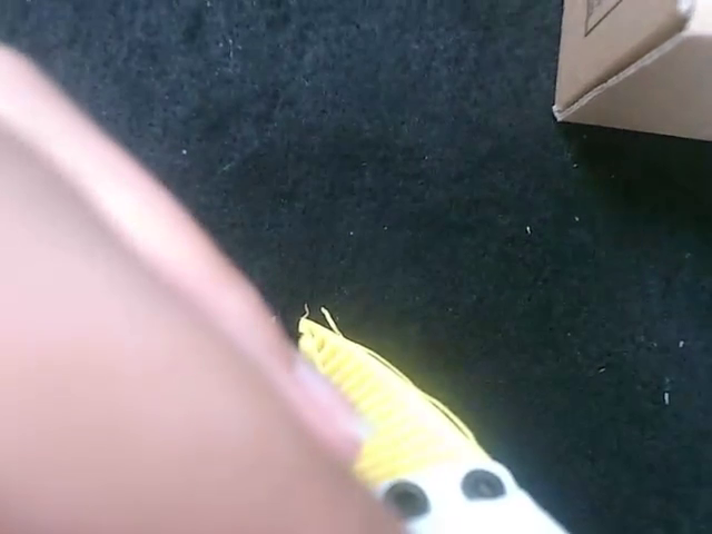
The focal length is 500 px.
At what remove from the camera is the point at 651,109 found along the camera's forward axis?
127 mm

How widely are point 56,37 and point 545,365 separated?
171mm

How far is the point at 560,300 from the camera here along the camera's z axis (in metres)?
0.143

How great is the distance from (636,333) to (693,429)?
3.1cm

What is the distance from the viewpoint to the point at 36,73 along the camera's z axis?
0.487ft

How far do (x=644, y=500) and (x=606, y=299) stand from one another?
5.6cm

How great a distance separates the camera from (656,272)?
5.64 inches

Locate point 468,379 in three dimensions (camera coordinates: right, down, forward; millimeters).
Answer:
(35, 33, 141)

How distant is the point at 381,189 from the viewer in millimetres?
146

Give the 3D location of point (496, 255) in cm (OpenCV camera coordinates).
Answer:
(4.4, -0.2, 14.4)

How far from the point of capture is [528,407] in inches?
5.53

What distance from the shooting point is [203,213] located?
0.145 meters

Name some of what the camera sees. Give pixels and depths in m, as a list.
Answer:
- box (634, 67): 0.106 m

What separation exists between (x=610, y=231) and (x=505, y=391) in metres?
0.054

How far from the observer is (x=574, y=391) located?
141 millimetres
